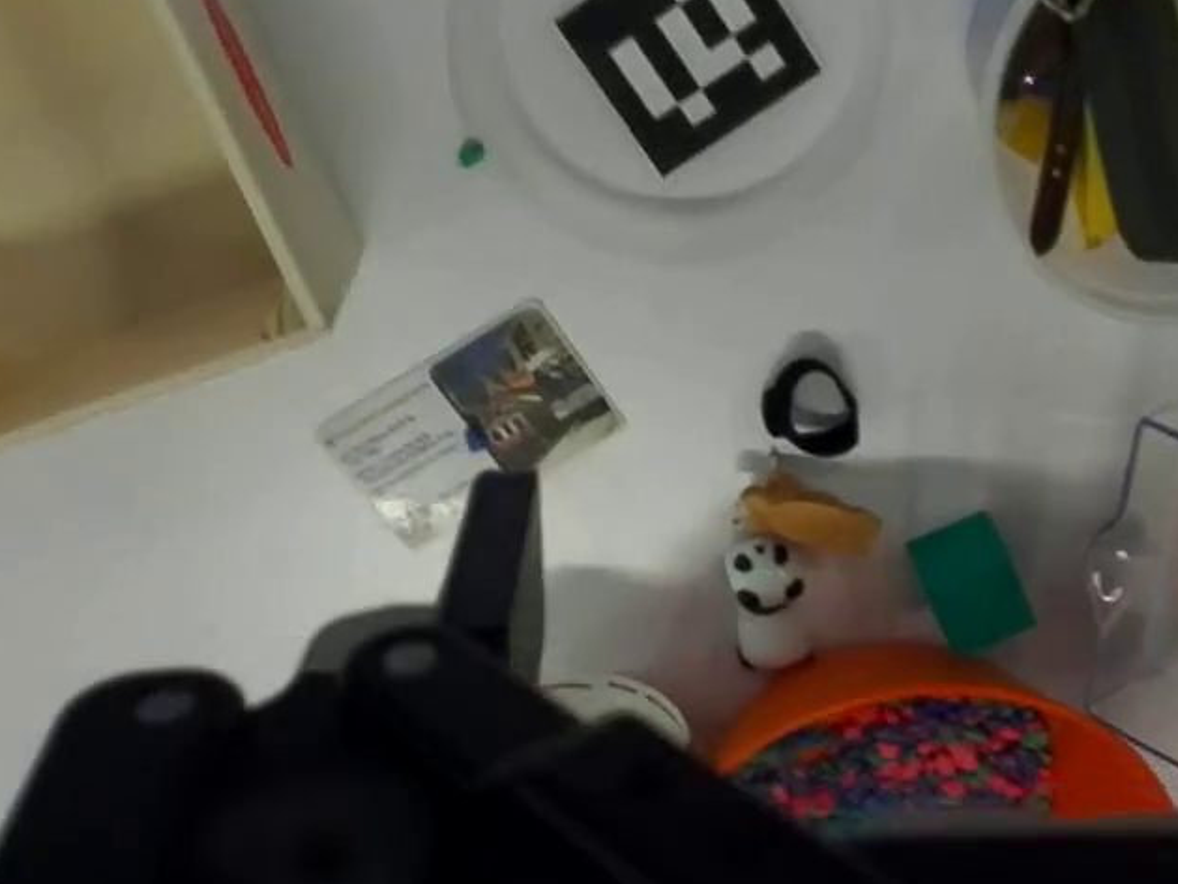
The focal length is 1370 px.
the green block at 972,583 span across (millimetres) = 31
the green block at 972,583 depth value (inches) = 17.2
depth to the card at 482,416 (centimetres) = 43.8
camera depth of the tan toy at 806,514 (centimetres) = 44.0
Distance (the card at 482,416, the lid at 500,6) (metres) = 0.130
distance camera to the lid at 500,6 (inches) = 15.1
